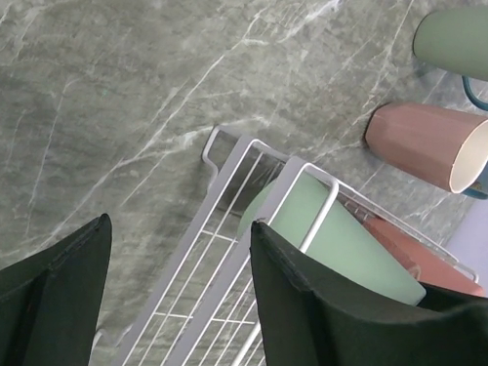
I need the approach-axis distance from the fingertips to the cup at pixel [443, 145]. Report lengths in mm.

About 191 millimetres along the axis.

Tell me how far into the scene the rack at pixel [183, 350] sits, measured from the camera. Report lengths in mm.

Around 274 millimetres.

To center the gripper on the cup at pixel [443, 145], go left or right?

Pretty sure it's right.

